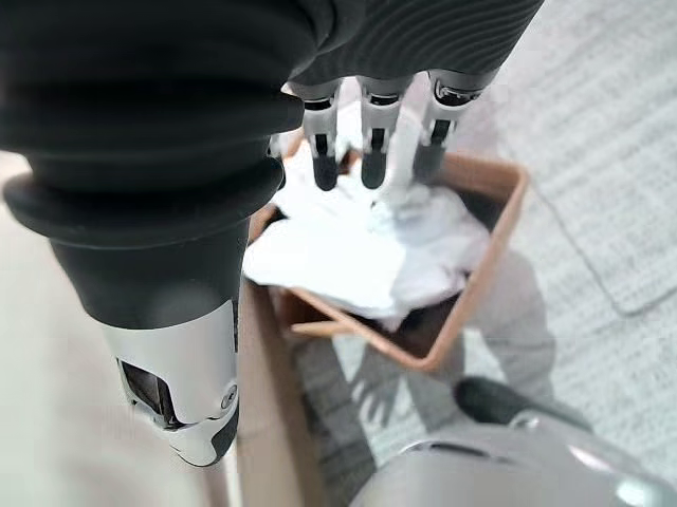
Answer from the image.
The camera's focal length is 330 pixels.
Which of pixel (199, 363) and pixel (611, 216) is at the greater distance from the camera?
Pixel (611, 216).
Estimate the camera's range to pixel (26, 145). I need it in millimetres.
47 mm.
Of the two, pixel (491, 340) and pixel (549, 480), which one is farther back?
Pixel (491, 340).
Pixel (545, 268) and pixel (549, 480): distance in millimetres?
454 mm.
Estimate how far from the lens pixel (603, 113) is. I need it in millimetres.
610 mm.
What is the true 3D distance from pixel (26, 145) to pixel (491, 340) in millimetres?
645 mm.
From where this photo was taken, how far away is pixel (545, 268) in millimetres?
578 mm.
